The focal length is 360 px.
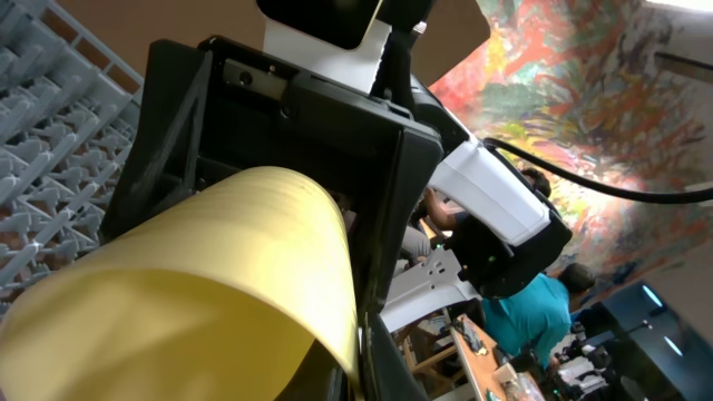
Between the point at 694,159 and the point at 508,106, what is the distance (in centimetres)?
172.1

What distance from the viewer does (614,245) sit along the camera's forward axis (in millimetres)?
3234

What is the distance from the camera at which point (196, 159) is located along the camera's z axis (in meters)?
0.158

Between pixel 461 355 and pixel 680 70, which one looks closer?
pixel 461 355

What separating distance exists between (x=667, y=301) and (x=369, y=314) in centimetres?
464.8

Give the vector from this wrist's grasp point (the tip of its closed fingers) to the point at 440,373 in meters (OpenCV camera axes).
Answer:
(0.415, 0.821, 1.696)

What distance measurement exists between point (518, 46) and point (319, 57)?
2317 mm

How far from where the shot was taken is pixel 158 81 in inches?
4.50

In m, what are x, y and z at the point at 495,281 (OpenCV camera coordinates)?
(0.158, 0.091, 0.413)

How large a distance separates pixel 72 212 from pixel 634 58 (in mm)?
2869

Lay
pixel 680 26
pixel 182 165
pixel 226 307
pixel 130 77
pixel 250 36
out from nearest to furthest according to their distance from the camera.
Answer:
pixel 226 307 < pixel 182 165 < pixel 130 77 < pixel 250 36 < pixel 680 26

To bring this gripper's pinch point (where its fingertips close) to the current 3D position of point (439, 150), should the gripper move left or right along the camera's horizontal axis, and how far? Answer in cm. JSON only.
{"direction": "right", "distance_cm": 3.3}

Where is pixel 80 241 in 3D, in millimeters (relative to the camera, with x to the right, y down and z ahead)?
(-334, 47, 432)

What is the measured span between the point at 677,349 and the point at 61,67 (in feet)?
15.655

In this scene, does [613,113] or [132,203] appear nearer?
[132,203]

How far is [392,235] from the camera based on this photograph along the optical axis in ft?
0.393

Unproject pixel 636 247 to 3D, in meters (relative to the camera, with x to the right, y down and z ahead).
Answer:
(2.563, 0.421, 3.281)

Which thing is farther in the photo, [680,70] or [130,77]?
[680,70]

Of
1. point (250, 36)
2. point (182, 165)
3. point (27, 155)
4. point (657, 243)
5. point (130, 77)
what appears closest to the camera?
point (182, 165)

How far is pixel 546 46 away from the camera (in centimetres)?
210.5

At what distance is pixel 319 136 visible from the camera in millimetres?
148

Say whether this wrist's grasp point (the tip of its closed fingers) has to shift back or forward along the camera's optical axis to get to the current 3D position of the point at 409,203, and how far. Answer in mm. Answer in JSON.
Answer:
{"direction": "forward", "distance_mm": 31}

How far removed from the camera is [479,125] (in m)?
2.345

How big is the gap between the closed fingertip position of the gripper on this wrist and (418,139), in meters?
0.075

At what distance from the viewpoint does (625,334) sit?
358.3 cm

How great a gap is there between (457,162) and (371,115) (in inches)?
6.86

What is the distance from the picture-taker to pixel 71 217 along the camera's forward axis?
1.437 feet
